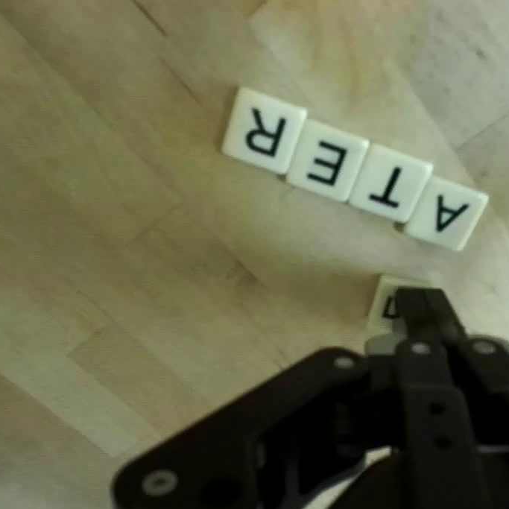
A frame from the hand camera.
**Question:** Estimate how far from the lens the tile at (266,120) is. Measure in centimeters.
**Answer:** 14.4 cm

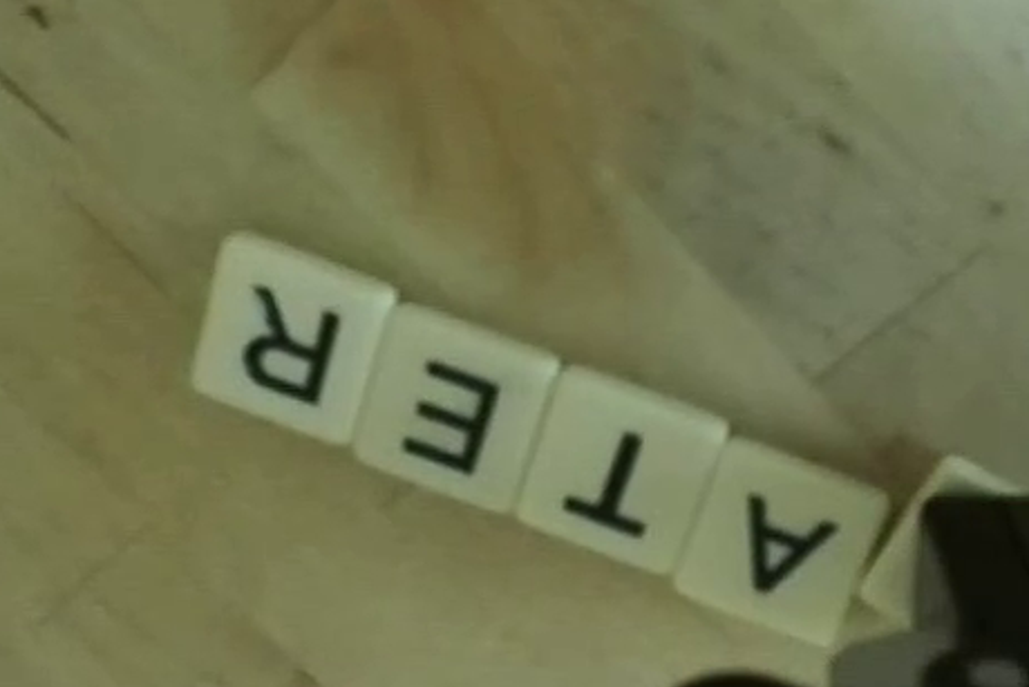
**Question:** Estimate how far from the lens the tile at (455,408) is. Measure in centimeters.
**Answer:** 17.4 cm

